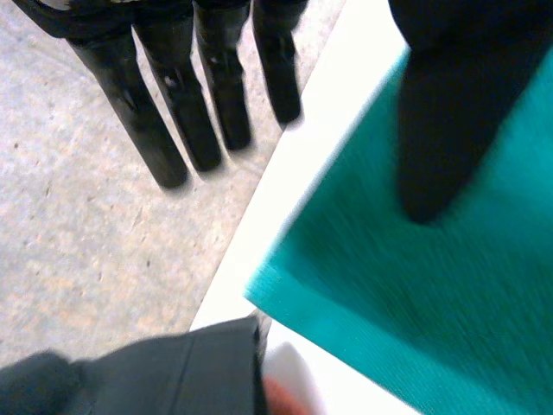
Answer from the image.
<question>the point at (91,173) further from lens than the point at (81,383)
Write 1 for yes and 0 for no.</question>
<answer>1</answer>
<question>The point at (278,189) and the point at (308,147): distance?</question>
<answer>roughly 68 millimetres</answer>
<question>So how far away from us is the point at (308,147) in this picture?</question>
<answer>roughly 435 millimetres</answer>
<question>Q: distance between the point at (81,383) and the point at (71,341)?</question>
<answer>roughly 362 millimetres</answer>
